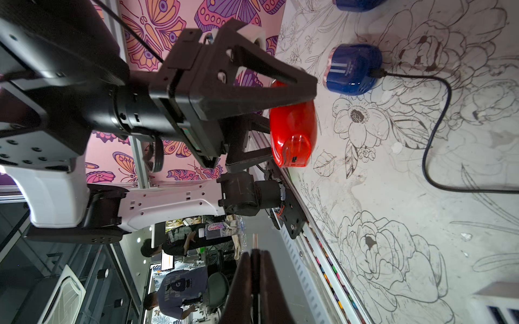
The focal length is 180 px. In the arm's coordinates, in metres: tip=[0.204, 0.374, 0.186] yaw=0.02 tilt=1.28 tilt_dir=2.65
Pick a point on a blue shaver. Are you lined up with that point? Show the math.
Blue shaver: at (352, 70)
Going straight down, the gripper lands at: (458, 226)
Gap right in the image ≈ -0.075 m
Gap up in the image ≈ 0.153 m
Image right, in the arm's axes = (cos(yaw), sin(yaw)) = (cos(0.02), sin(0.02)) = (1.000, 0.020)
Image up, in the arm's axes = (-sin(yaw), cos(yaw)) = (-0.020, 1.000)
Move = gap right · image right + gap up · image up = -0.075 · (1.000, 0.020) + 0.153 · (-0.020, 1.000) = (-0.078, 0.151) m
Goal = tip + move = (0.204, 0.374) + (-0.078, 0.151) = (0.126, 0.525) m
Length of the move = √((-0.078)² + 0.151²) = 0.170 m
Lined up (within 0.02 m)? 0.170 ≥ 0.02, so no
